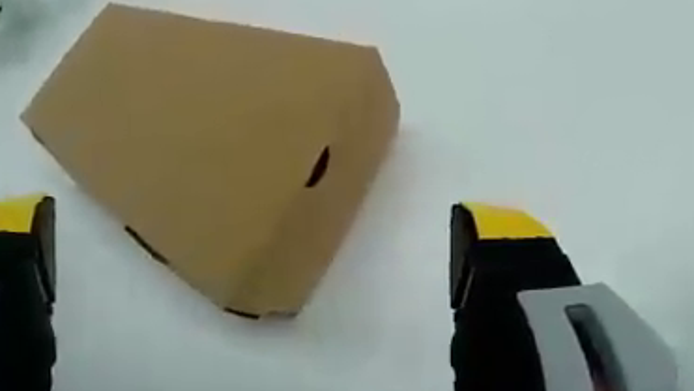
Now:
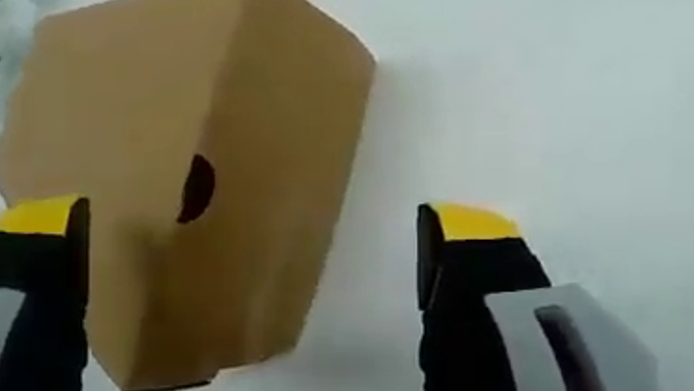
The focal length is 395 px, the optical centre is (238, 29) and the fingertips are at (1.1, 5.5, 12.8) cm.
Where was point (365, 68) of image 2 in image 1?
[395, 126]
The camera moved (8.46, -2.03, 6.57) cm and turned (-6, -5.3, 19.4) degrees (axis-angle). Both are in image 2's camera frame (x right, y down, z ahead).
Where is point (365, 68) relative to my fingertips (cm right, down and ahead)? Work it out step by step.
Match in image 1: (395, 126)
Lens distortion: too large to triangulate
Estimated depth ≈ 17.9 cm
Right of the camera ≈ 6.0 cm
Down from the camera ≈ 1.8 cm
Offset = (right, down, depth) − fingertips = (6.0, 1.8, 17.9) − (1.1, 5.5, 12.8) = (4.9, -3.7, 5.1) cm
Would the fingertips close on that exact spot? no
